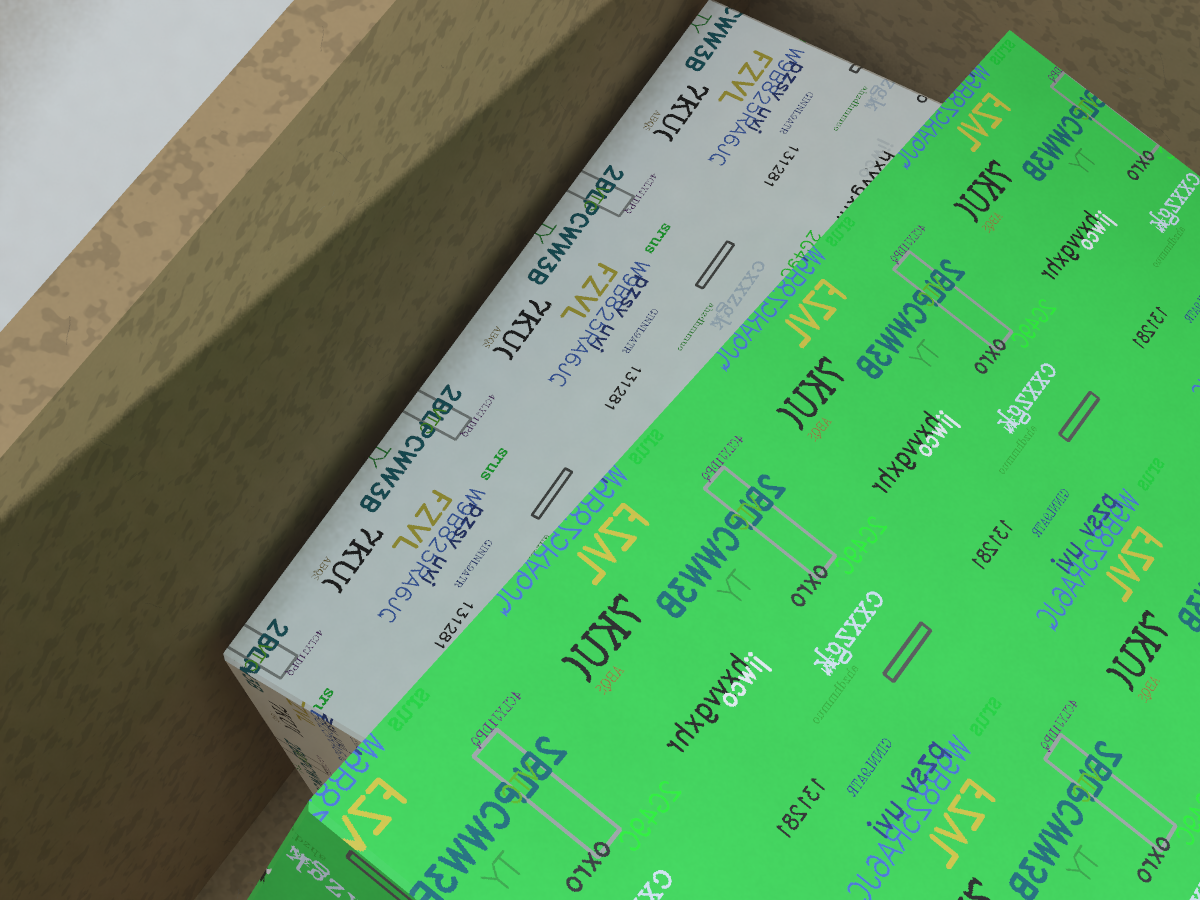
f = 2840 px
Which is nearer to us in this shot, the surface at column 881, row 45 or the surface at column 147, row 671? the surface at column 147, row 671
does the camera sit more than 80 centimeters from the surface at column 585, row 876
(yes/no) no
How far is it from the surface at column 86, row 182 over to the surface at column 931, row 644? 33.9 centimeters
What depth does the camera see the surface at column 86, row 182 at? 68.5 centimeters
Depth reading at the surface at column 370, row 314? 50.7 centimeters
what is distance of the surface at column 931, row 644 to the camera 40.7 centimeters
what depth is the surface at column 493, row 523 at 52.4 centimeters
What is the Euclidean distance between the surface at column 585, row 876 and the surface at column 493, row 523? 16.7 centimeters
